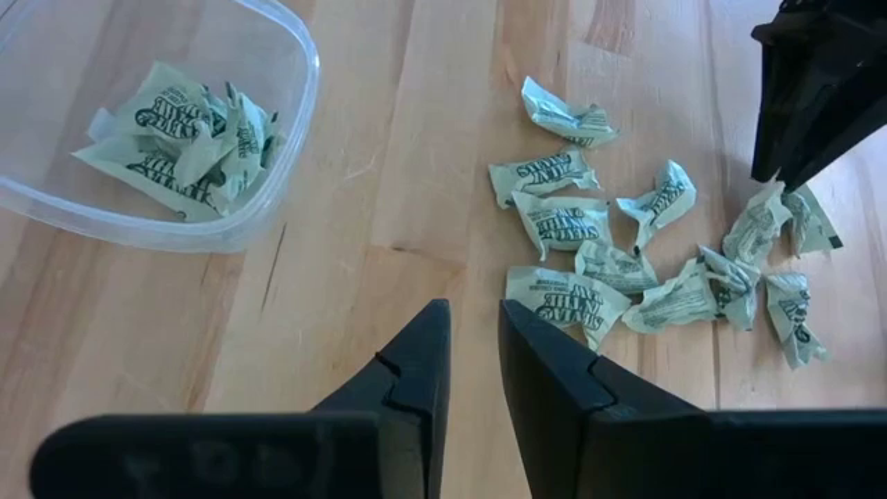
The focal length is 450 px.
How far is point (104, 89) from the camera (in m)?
0.178
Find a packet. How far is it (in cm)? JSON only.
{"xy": [568, 298], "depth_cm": 19.1}
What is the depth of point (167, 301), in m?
0.164
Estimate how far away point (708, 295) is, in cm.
22.3
